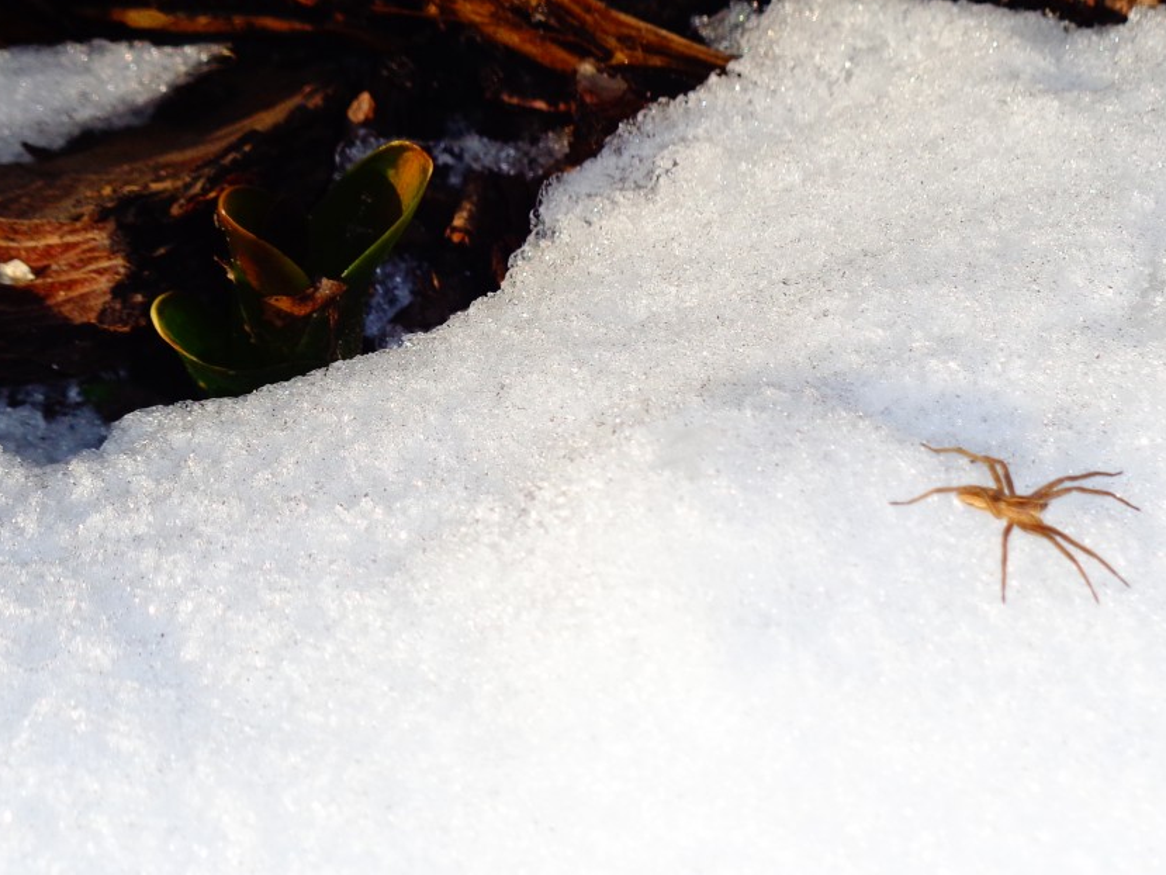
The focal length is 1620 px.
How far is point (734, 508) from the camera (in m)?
0.147
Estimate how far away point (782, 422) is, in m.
0.152
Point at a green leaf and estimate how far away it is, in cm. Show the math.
Pixel: (217, 348)
Opposite edges: (152, 311), (280, 381)
Span in the image = sqrt((280 - 152)^2 + (381 - 311)^2) = 146 px
Real span: about 1.6 cm
Depth = focal length * real span / span in the image = 1620 * 1.6 / 146 = 17.8 cm
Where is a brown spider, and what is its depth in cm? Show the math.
Pixel: (1024, 509)
Opposite edges: (923, 445), (1128, 581)
Span in the image = sqrt((1128 - 923)^2 + (581 - 445)^2) = 246 px
Real span: about 2.2 cm
Depth = focal length * real span / span in the image = 1620 * 2.2 / 246 = 14.5 cm
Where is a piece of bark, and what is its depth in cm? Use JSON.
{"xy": [104, 227], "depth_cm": 18.0}
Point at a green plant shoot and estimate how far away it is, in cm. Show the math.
Pixel: (296, 286)
Opposite edges: (190, 372), (429, 156)
Span in the image = sqrt((429 - 190)^2 + (372 - 156)^2) = 322 px
Real span: about 3.5 cm
Depth = focal length * real span / span in the image = 1620 * 3.5 / 322 = 17.6 cm
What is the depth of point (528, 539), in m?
0.149
